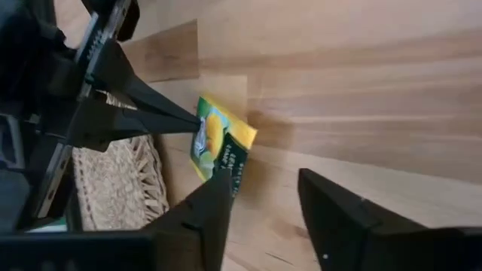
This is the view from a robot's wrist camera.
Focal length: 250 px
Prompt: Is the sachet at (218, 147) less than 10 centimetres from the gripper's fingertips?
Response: Yes

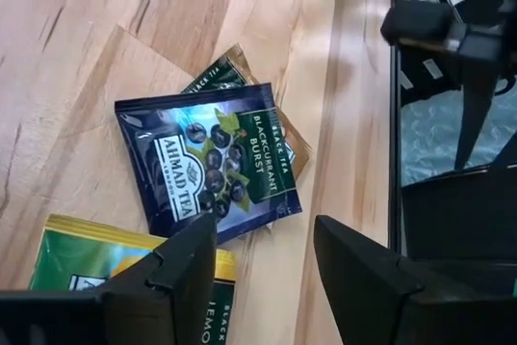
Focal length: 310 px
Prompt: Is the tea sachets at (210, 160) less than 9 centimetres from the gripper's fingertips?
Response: Yes

